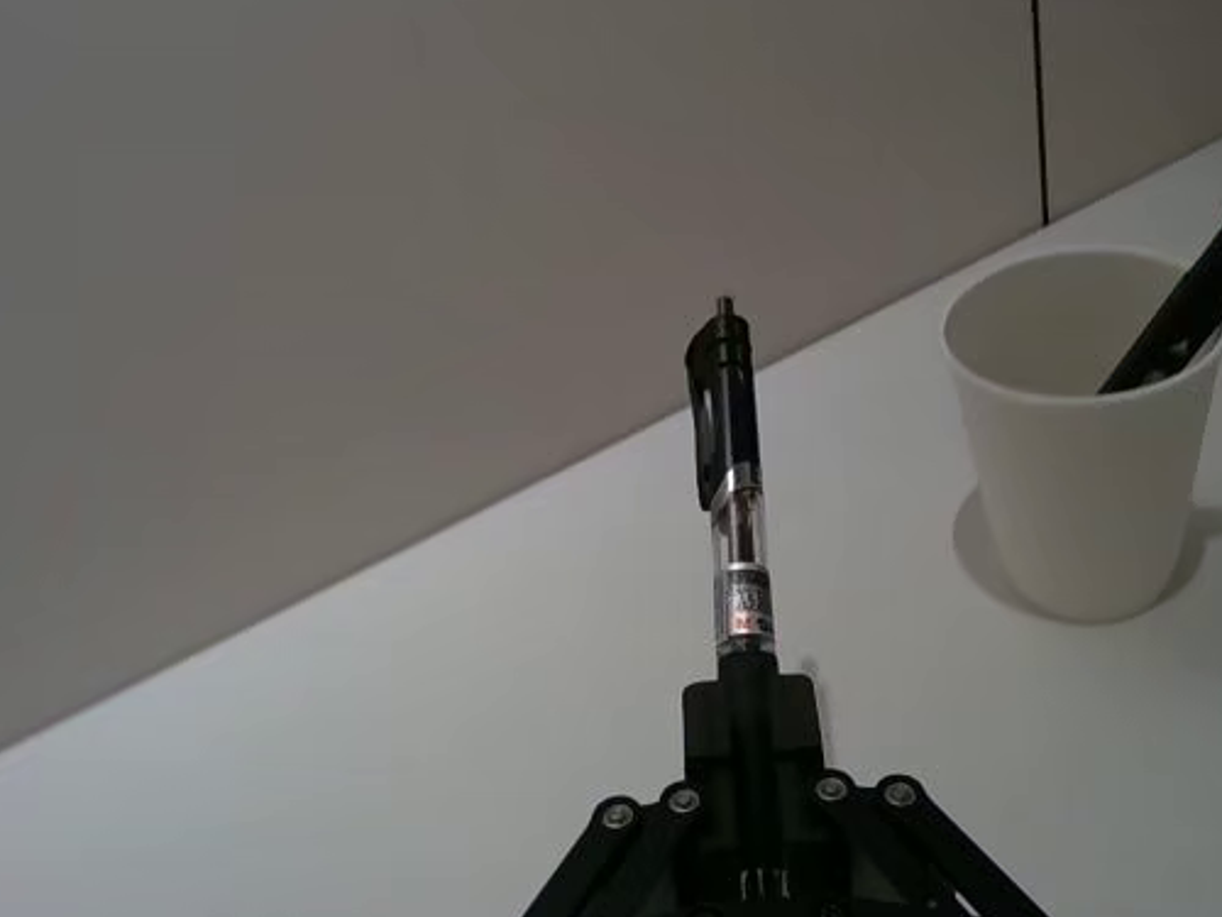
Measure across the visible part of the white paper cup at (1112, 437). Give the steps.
Real size: about 12.2 cm
Edges: (1067, 251), (1152, 603)
Size in pixels = sqrt((1152 - 1067)^2 + (603 - 251)^2) = 362 px
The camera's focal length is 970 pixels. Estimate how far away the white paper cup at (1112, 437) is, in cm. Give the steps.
Depth = focal length * real size / size in pixels = 970 * 12.2 / 362 = 32.7 cm
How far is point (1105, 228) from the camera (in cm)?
53.7
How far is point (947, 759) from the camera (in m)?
0.290
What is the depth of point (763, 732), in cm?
15.7
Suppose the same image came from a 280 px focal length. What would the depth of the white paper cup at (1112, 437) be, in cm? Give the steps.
Depth = focal length * real size / size in pixels = 280 * 12.2 / 362 = 9.4 cm
